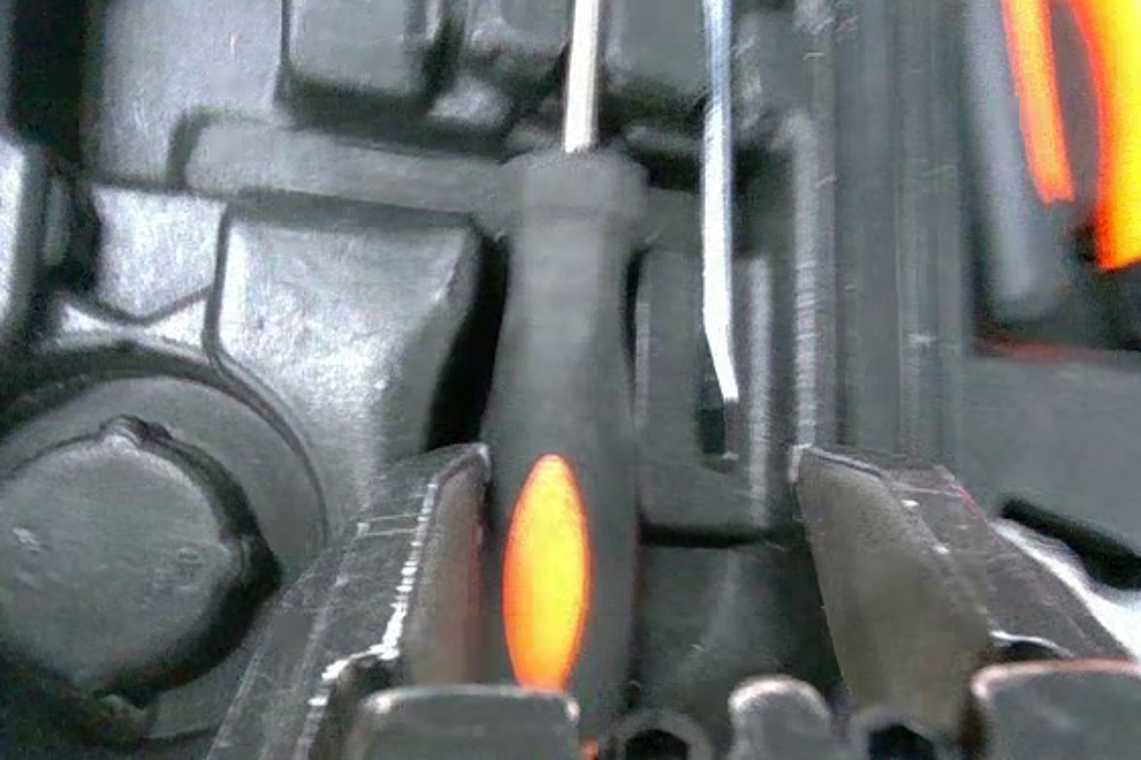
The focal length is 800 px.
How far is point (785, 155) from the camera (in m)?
0.122
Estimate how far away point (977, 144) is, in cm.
12.6
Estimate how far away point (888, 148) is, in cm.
12.3
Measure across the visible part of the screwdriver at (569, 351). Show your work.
Real size ≈ 1.8 cm
Endpoints: (497, 350), (627, 353)
Size in pixels = sqrt((627 - 497)^2 + (353 - 350)^2) = 130 px
